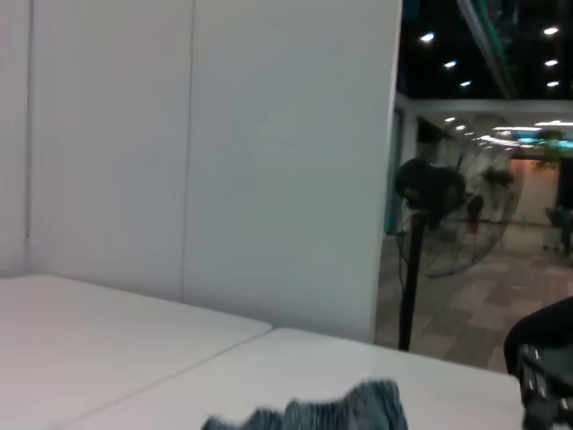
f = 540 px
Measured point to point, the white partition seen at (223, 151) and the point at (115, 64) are 30.6 cm apart.
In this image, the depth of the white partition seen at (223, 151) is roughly 104.6 cm.
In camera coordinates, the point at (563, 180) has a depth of 486.5 cm.
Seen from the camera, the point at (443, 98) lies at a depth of 531.5 cm.
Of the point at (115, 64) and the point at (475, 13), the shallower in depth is the point at (115, 64).
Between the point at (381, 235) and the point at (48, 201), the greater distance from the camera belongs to the point at (48, 201).
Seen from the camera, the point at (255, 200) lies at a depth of 102.7 cm.
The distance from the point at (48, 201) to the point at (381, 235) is 73.8 cm.
